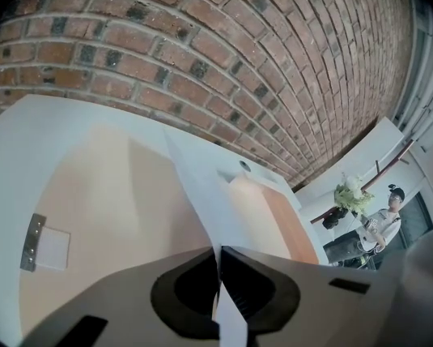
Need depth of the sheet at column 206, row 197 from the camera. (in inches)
9.5 in

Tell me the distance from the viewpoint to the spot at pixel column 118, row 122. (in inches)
8.9 in

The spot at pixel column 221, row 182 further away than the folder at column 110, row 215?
Yes

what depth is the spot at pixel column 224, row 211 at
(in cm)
24.2 cm

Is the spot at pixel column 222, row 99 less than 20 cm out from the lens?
No

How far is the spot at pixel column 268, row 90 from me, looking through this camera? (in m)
0.341 m

